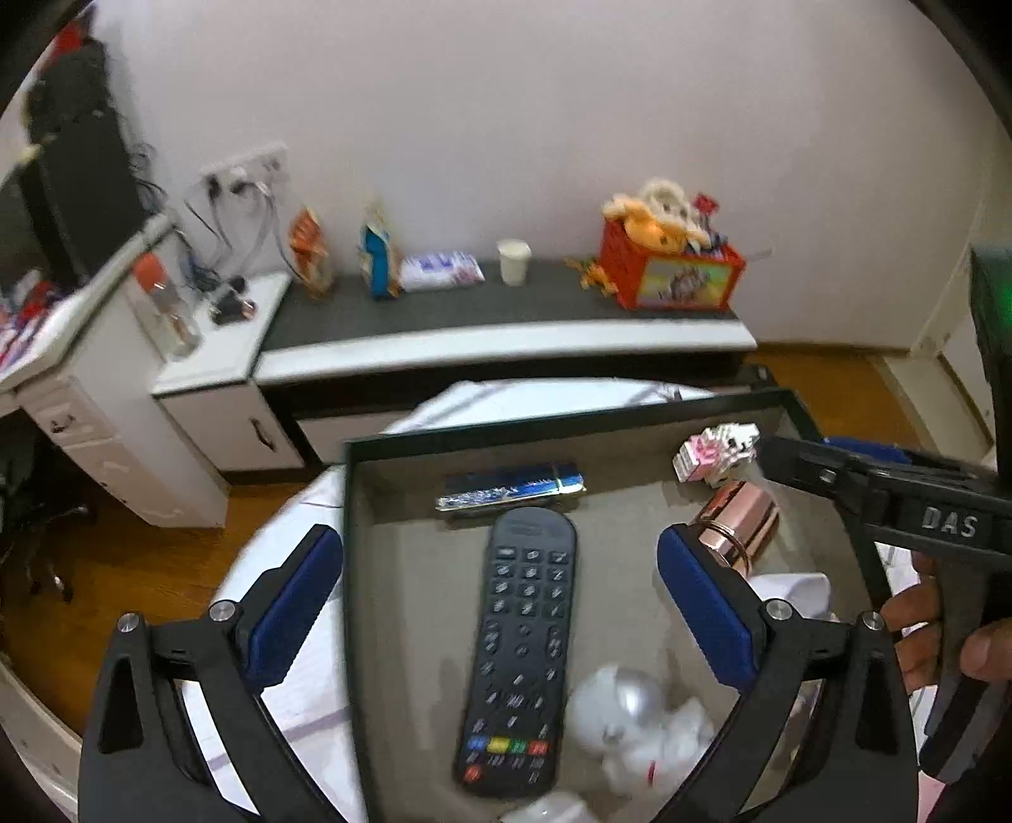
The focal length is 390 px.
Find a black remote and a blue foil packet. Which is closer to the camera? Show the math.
Black remote: at (519, 653), depth ~ 15.5 cm
Blue foil packet: at (513, 490), depth ~ 20.7 cm
Depths: 15.5 < 20.7
Answer: black remote
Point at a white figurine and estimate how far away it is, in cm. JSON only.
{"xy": [623, 709], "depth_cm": 11.4}
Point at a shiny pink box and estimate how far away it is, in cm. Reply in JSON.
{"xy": [740, 519], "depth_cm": 16.5}
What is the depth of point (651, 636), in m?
0.171
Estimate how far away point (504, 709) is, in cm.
13.9
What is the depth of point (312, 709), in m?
0.141
